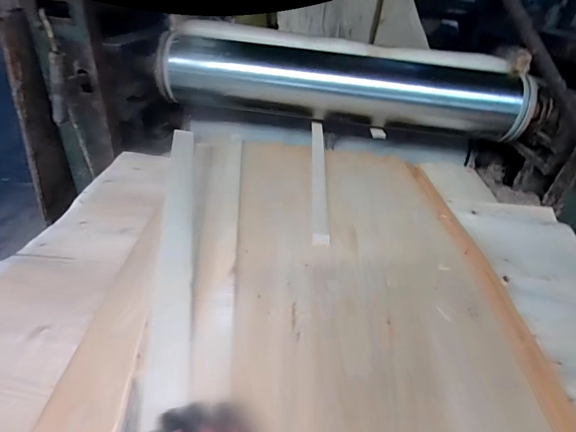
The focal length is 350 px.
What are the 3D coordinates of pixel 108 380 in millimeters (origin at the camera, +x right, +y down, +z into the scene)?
(-227, 208, 436)

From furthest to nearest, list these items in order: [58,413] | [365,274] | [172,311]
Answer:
1. [365,274]
2. [172,311]
3. [58,413]

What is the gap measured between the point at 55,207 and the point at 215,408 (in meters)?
1.024

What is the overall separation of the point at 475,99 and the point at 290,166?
0.624 metres

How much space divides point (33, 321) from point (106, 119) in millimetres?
661

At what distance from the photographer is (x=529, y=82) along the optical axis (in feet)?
3.320

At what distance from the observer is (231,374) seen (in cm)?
45.1

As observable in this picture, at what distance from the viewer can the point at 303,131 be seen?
53.84 inches

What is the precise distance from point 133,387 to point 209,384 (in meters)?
0.092

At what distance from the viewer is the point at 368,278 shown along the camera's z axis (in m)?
0.597

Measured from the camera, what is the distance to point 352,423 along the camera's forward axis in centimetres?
41.7

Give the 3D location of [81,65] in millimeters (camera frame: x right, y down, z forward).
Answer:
(-563, -409, 941)

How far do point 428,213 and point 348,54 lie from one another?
67.9cm

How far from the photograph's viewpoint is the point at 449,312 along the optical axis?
553 mm

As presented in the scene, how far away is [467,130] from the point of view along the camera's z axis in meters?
1.142

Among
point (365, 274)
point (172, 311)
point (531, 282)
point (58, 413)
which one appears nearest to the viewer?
point (58, 413)

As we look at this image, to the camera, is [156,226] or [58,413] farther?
[156,226]

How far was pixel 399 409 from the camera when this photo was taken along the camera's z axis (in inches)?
17.01

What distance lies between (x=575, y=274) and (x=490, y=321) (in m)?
0.375

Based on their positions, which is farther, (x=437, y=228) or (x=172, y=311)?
(x=437, y=228)

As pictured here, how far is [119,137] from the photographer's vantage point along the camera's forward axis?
44.59 inches

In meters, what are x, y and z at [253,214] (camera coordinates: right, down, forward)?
(-0.073, -0.003, 0.721)

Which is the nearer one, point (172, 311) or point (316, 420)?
point (316, 420)
